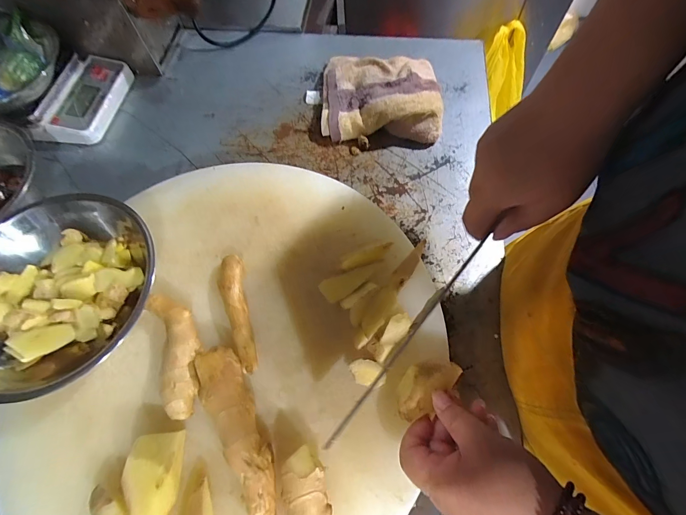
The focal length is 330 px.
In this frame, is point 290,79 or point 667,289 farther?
point 290,79

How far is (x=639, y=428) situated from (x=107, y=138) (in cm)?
63.3

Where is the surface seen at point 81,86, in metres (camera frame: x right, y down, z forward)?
(-0.382, -0.251, 0.482)

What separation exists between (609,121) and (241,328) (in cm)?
31.1

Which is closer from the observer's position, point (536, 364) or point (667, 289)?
point (667, 289)

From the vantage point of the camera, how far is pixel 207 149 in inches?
18.45

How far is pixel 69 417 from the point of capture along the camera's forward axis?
0.297 m

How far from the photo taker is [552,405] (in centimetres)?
26.9

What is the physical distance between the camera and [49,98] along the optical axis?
470 millimetres

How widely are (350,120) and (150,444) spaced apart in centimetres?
42.1

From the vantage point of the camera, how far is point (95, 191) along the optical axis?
44.3 cm

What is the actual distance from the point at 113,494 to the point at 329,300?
0.227m

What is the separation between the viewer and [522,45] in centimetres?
113.3

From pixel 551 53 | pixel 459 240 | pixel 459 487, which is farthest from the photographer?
pixel 551 53

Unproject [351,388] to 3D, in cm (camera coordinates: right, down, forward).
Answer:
(0.8, 11.8, 29.5)

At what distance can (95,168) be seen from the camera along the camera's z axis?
464mm

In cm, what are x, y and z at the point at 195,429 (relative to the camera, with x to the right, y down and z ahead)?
(-12.9, 15.0, 28.7)

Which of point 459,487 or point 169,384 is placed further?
point 169,384

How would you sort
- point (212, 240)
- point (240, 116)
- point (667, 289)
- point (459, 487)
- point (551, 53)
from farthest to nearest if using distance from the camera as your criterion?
1. point (551, 53)
2. point (240, 116)
3. point (212, 240)
4. point (459, 487)
5. point (667, 289)

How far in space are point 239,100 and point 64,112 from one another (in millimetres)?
241

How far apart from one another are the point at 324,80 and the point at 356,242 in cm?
30.2

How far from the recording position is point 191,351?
0.967 feet

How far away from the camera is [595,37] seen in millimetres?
214
